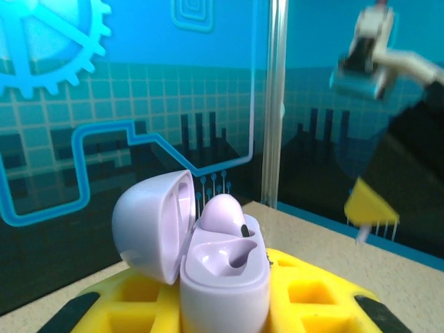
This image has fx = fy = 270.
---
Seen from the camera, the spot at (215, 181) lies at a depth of 0.731 metres.
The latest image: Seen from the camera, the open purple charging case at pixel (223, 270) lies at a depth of 0.062 metres.
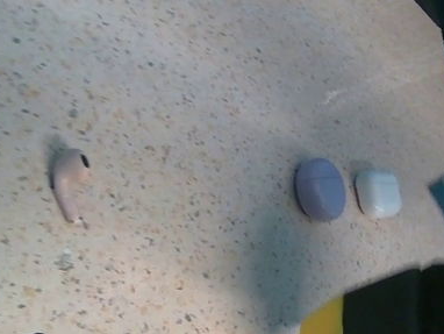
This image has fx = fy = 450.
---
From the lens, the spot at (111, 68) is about 0.248 metres away.
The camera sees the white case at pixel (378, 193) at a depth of 0.389 metres.
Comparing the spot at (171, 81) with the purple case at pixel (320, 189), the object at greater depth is the purple case at pixel (320, 189).
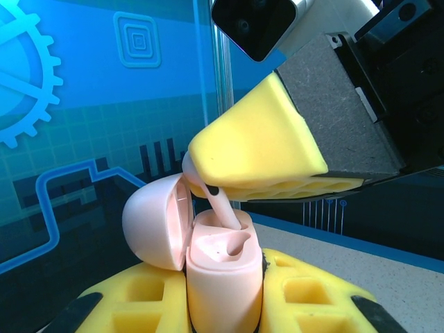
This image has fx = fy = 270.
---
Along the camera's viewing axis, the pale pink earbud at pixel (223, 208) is 0.085 metres out.
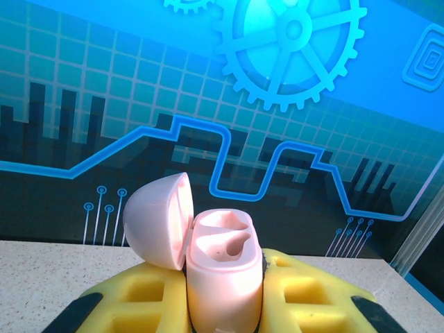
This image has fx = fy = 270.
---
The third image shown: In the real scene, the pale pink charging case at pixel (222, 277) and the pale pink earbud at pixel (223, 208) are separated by 0.026 metres, point to point.
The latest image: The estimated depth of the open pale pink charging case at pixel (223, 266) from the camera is 0.064 metres.
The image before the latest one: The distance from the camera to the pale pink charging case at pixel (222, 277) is 0.062 metres.
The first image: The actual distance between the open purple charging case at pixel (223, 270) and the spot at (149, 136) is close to 0.537 metres.
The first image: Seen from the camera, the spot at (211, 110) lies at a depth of 0.672 metres.
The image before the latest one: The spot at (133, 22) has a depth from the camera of 0.607 metres.
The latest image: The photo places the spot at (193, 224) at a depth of 0.088 metres.
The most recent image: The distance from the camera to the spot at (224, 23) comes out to 0.440 metres.
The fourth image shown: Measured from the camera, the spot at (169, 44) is 0.433 metres away.
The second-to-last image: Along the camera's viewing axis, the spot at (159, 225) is 0.065 metres out.
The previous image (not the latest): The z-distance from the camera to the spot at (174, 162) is 0.750 metres.
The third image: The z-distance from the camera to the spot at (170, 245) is 0.065 metres.
